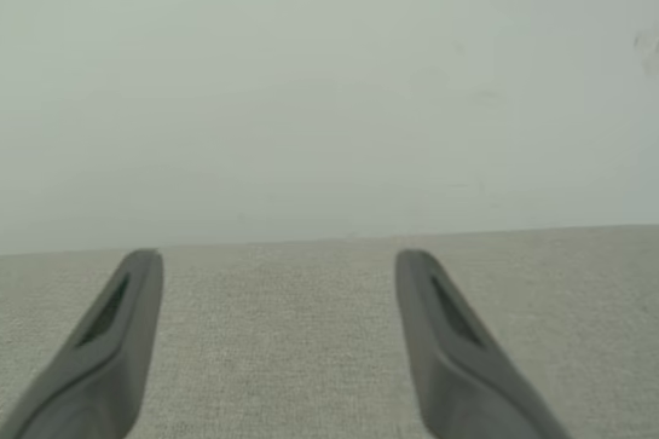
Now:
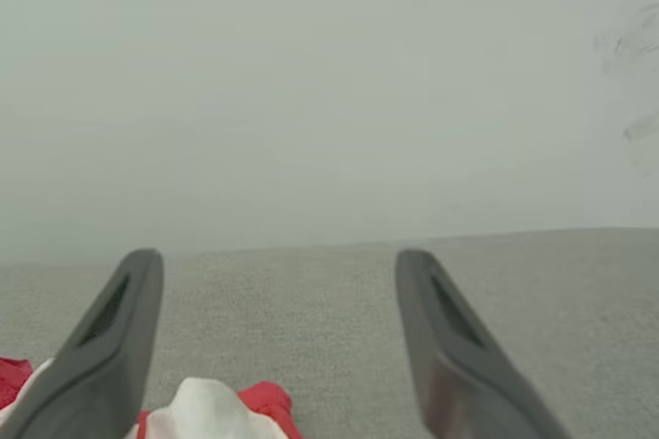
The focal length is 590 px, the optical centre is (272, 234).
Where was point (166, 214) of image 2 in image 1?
[210, 208]
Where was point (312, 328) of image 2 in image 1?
[359, 312]
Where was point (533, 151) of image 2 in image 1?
[573, 150]
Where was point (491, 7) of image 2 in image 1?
[532, 8]
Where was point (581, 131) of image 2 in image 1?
[620, 130]
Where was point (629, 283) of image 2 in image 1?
out of view
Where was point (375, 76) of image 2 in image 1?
[416, 75]
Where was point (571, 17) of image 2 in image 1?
[612, 17]
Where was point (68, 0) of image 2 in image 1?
[122, 2]
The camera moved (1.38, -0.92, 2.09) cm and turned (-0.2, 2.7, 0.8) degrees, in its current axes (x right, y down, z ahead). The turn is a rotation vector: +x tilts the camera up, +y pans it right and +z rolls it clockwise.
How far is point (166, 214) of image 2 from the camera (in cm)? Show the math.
Match in image 1: (210, 208)
Lens distortion: small
Corrected for the turn = (210, 208) rotated by (0.2, -2.7, -0.8) degrees = (181, 207)
Disparity in x = 181 - 166 = 15 px
Pixels from centre = 181 - 272 = -91 px
Depth = (focal length · move right - pixels from centre · move ahead) / disparity = (590 · 1.38 - (-91) · 2.09) / 15 = (814.2 - (-190.19)) / 15 = 1004.39 / 15 = 67.0 cm
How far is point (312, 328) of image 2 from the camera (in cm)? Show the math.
Match in image 1: (359, 312)
Lens distortion: small
Corrected for the turn = (359, 312) rotated by (0.2, -2.7, -0.8) degrees = (332, 308)
Disparity in x = 332 - 312 = 20 px
Pixels from centre = 332 - 272 = 60 px
Depth = (focal length · move right - pixels from centre · move ahead) / disparity = (590 · 1.38 - 60 · 2.09) / 20 = (814.2 - 125.4) / 20 = 688.8 / 20 = 34.4 cm
